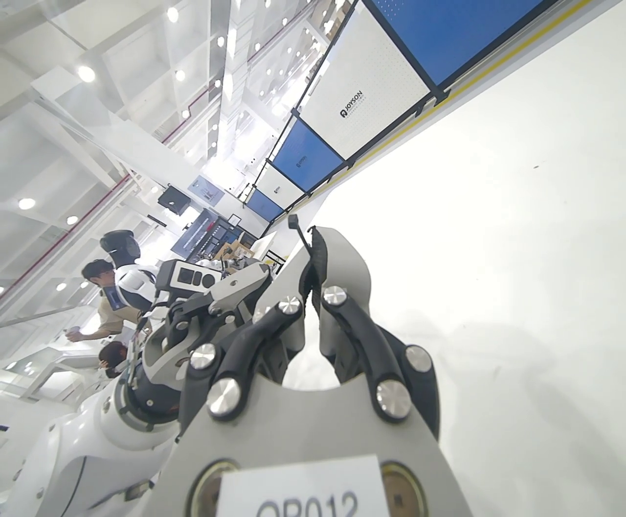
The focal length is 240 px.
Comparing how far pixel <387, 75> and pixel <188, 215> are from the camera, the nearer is pixel <387, 75>.
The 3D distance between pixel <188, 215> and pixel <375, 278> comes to 5.34m.
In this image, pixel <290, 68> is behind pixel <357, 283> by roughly 5.07m.
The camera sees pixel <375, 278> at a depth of 0.28m.
